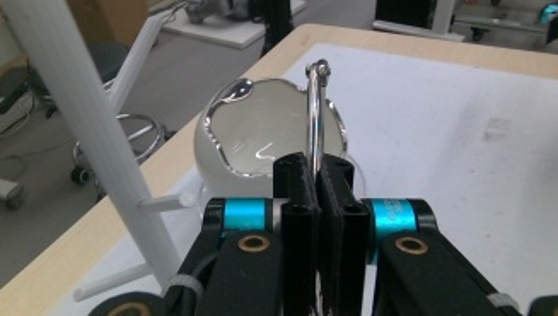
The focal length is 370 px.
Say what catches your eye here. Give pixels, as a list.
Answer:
- metal key ring (316, 117)

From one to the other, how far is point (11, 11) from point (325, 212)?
127 mm

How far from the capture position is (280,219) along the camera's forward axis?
0.08 metres

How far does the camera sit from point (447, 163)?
399mm

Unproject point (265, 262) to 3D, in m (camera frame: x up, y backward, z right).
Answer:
(-0.018, -0.065, -0.002)

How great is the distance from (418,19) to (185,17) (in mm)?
1469

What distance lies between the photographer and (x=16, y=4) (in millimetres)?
125

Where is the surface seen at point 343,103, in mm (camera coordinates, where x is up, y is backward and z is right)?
(73, -500, 87)

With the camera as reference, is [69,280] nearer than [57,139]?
Yes

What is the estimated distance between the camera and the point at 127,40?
2050mm

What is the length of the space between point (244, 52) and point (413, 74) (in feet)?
5.41

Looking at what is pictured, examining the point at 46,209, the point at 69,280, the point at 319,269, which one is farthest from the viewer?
the point at 46,209

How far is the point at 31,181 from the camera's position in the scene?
139.9 cm

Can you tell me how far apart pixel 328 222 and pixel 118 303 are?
46 millimetres

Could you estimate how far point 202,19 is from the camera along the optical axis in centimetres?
236.3

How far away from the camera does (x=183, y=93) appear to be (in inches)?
70.86

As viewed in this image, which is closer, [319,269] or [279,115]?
[319,269]

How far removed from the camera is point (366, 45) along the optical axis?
65.9 cm
